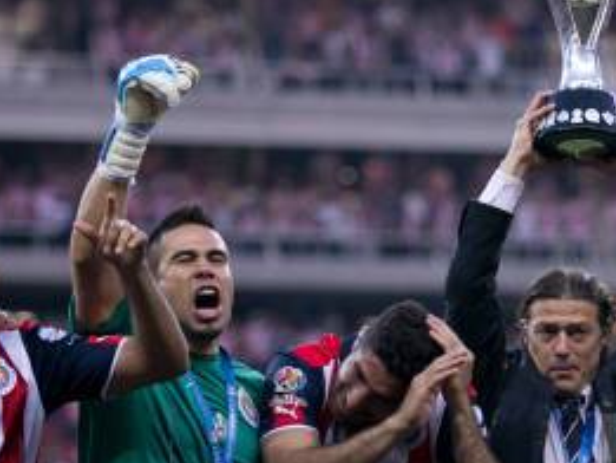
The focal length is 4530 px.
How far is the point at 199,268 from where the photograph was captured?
43.2 feet

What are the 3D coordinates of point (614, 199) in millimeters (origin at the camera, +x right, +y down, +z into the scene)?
(4878, -509, 71958)

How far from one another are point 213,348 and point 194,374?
249mm

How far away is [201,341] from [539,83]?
59.6 metres

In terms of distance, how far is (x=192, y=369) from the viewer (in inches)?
516

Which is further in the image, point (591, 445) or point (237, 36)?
point (237, 36)

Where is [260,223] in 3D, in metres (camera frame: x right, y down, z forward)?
(-0.74, -0.13, 71.59)

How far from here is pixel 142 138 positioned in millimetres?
12313

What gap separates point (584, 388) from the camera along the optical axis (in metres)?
13.1

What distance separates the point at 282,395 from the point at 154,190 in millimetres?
57697

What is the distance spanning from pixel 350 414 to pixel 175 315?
63 centimetres

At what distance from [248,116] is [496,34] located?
470 centimetres

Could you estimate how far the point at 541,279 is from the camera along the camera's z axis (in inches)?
524

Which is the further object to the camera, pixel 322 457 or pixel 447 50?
pixel 447 50

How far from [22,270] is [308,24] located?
992cm

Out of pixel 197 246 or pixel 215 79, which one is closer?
pixel 197 246

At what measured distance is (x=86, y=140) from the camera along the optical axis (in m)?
73.7

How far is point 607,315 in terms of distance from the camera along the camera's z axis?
43.2 feet

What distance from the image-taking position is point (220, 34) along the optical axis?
75.6 metres

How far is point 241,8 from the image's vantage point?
7700cm

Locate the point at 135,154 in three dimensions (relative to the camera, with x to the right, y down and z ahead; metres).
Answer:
(-0.47, -0.21, 12.31)
